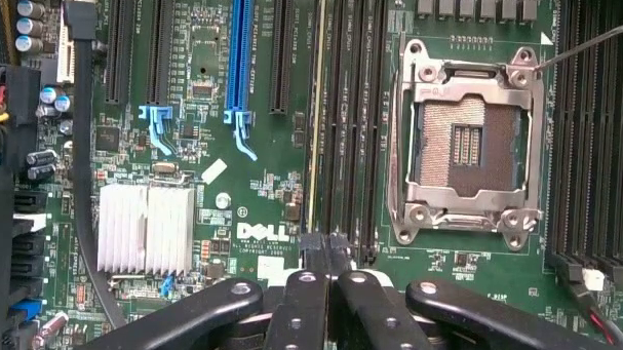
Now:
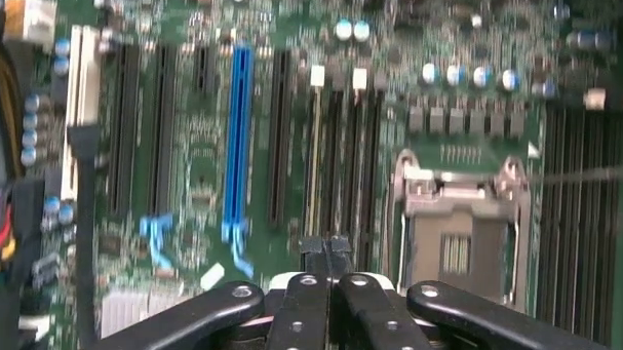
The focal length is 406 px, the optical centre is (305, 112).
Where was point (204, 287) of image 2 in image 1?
[206, 183]
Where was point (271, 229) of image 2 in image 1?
[275, 121]
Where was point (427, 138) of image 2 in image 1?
[436, 25]
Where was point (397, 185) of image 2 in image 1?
[406, 73]
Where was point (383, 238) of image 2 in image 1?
[391, 131]
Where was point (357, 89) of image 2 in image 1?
out of view
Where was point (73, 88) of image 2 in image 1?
out of view
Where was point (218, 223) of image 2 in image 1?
[219, 114]
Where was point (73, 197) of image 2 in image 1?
[70, 80]
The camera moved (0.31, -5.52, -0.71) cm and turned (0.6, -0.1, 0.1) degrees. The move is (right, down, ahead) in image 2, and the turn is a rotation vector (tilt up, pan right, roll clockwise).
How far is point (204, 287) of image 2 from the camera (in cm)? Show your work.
Same point in image 1: (206, 183)
Lens distortion: small
Corrected for the turn = (206, 183) rotated by (-0.6, 0.1, -0.1) degrees = (207, 188)
Disparity in y = 188 - 287 = -99 px
Pixels from centre = 188 - 112 = 76 px
Depth = (focal length × move down - pixels from centre × move ahead) / disparity = (406 × (-5.52) - 76 × (-0.71)) / (-99) = (-2241.12 - (-53.96)) / (-99) = -2187.16 / (-99) = 22.1 cm
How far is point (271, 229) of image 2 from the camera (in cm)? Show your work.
Same point in image 1: (275, 121)
Lens distortion: small
Corrected for the turn = (275, 121) rotated by (-0.6, 0.1, -0.1) degrees = (276, 125)
Disparity in y = 125 - 229 = -104 px
Pixels from centre = 125 - 112 = 13 px
Depth = (focal length × move down - pixels from centre × move ahead) / disparity = (406 × (-5.52) - 13 × (-0.71)) / (-104) = (-2241.12 - (-9.23)) / (-104) = -2231.89 / (-104) = 21.5 cm
